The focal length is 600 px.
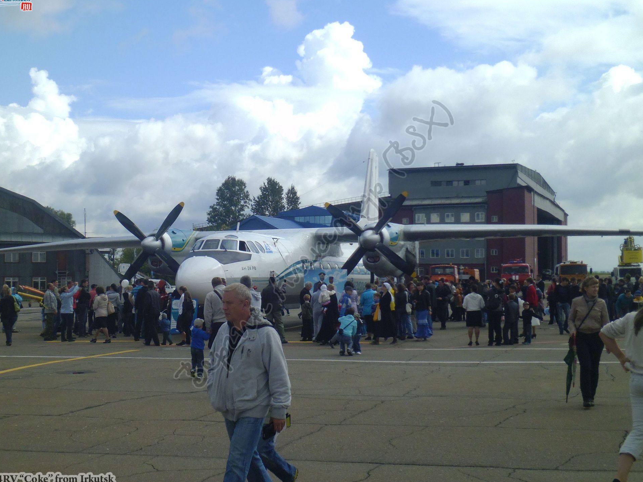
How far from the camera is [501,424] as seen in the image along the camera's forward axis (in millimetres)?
6840

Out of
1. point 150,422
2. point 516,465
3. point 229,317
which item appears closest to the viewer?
point 229,317

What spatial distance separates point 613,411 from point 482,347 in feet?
24.8

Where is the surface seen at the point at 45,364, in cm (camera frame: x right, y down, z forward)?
(-573, 257, 1244)

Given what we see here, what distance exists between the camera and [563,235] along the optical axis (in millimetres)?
24383

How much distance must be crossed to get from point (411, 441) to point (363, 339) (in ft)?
37.4

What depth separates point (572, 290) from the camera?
56.9 ft

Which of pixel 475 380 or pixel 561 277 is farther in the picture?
pixel 561 277

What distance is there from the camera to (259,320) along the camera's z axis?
4.28m

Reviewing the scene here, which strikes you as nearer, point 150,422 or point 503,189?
point 150,422

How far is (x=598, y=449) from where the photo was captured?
5860 mm

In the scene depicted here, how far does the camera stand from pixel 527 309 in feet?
50.5

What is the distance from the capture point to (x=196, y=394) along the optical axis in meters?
8.91

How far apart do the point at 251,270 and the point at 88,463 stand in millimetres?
12958

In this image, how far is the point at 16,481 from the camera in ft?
16.7

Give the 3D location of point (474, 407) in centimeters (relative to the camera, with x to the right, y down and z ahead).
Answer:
(198, 215, 780)

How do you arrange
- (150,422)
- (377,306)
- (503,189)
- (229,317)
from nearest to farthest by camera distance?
(229,317) < (150,422) < (377,306) < (503,189)

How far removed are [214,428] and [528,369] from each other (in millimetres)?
6477

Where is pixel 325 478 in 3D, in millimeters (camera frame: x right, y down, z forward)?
(36, 2027, 5129)

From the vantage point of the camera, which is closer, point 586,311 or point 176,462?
point 176,462

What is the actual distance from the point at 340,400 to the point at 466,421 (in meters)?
1.99

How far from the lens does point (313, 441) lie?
6.33 meters

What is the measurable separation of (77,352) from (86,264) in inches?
1477
